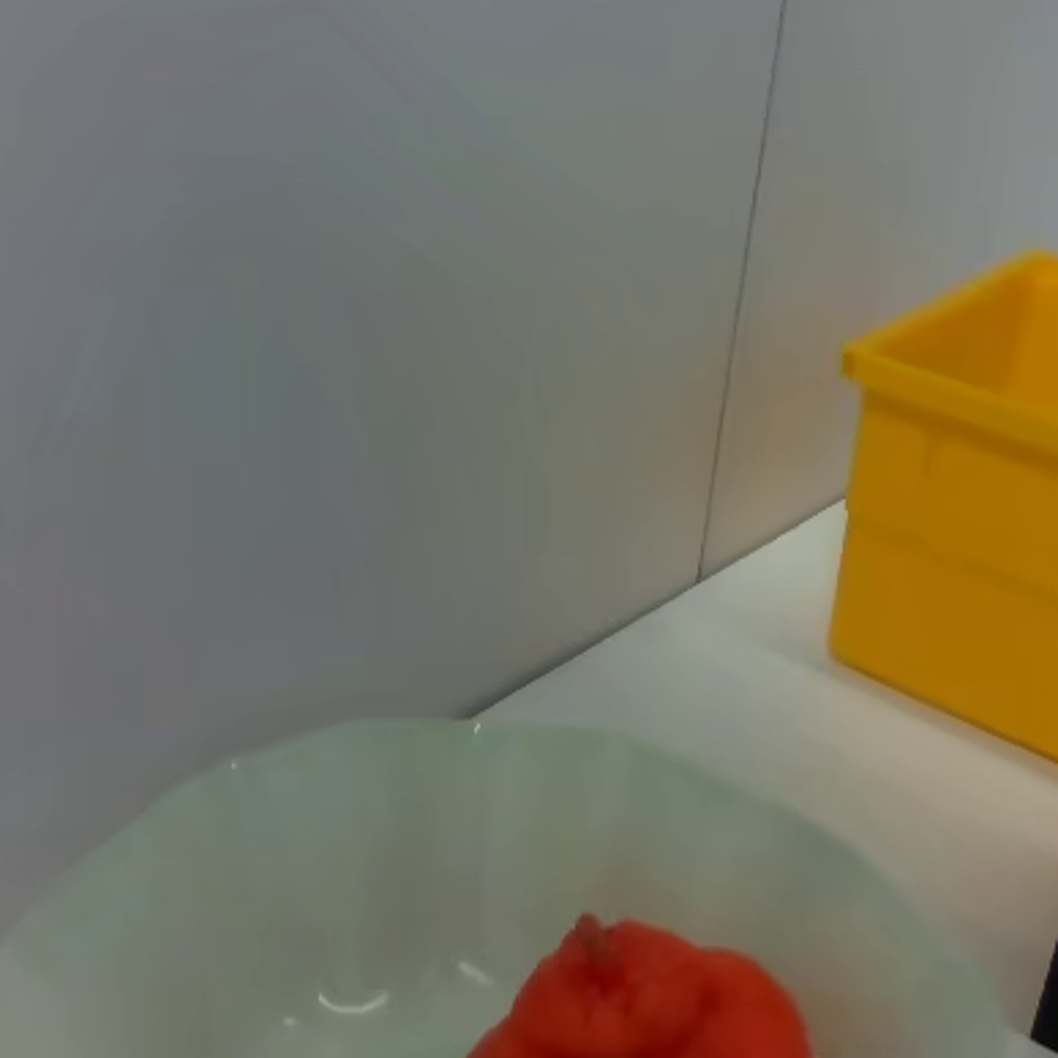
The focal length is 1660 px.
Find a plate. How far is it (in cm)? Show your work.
Location: (249, 912)
Opposite edges: (47, 898), (903, 898)
Size in the image = 903 - 47 = 856 px
Real size ≈ 19.5 cm
Distance from the camera = focal length × real size / size in the image = 1660 × 19.5 / 856 = 37.8 cm
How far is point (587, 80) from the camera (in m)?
0.470
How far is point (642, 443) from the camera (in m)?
0.559
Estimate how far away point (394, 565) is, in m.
0.481
